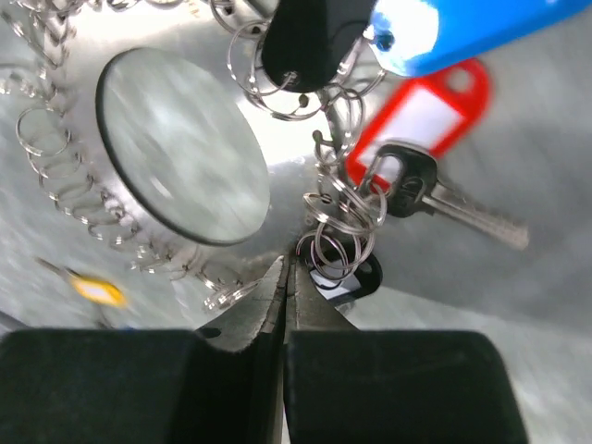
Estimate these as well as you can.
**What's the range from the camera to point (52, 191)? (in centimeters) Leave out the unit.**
21.4

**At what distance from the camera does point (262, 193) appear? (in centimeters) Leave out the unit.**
14.4

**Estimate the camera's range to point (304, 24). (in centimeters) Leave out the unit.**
9.7

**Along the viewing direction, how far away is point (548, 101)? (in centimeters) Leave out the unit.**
8.7

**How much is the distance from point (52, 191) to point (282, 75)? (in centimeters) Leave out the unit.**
18.0

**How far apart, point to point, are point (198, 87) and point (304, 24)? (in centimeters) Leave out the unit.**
4.9

